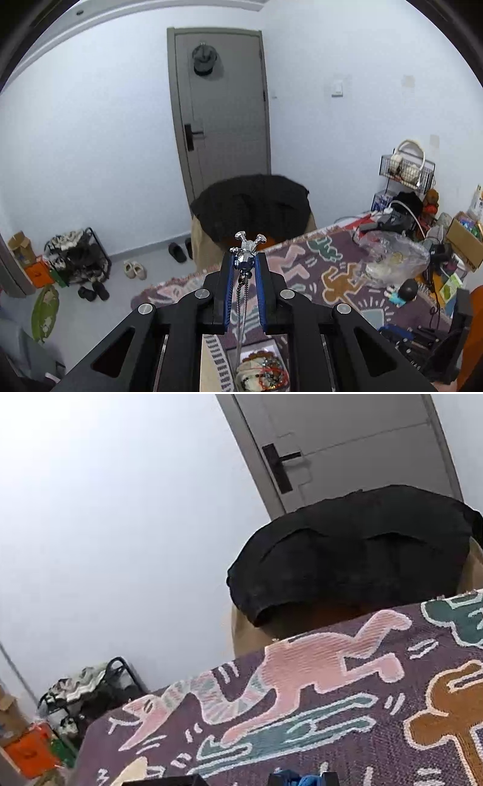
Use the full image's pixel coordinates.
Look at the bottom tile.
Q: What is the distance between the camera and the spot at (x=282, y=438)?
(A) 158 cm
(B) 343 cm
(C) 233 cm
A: (A)
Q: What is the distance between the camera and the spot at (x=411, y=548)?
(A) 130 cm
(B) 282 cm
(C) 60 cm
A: (C)
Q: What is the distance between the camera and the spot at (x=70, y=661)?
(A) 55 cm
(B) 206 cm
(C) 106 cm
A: (B)
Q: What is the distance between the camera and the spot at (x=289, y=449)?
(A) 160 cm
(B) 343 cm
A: (A)
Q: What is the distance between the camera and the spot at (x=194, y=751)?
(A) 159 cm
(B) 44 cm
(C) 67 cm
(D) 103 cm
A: (B)
